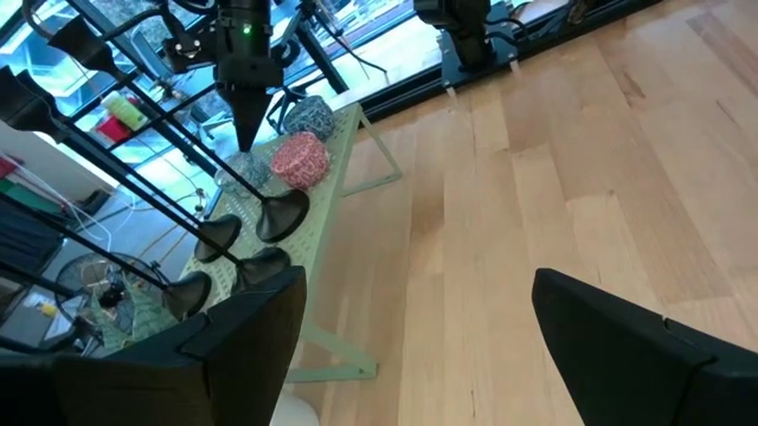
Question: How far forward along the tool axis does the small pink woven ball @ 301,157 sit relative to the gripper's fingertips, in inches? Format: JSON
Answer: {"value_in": 12.1}

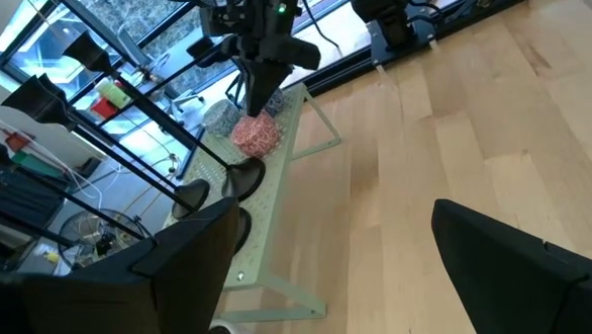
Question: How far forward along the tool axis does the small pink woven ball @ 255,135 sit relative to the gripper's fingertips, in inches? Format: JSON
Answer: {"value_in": 12.2}

